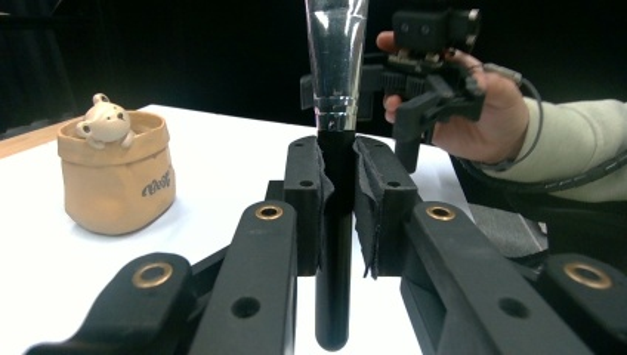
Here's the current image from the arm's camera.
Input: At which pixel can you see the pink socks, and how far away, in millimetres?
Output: I can't spot any pink socks.
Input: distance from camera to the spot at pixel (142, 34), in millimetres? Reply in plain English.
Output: Looks like 1053 millimeters.
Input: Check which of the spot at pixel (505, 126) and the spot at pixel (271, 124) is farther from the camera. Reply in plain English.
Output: The spot at pixel (271, 124), by depth.
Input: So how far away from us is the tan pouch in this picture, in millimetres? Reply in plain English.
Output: The depth is 235 millimeters.
